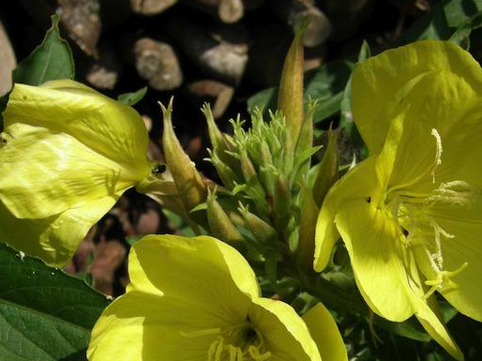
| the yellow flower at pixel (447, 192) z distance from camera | 12.2 in |
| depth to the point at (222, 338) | 11.9 in |
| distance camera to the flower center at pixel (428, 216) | 12.2 in |
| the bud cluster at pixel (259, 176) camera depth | 11.7 in |
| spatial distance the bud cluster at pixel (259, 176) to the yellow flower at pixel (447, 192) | 1.9 in |
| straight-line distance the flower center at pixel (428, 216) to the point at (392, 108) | 1.4 in |
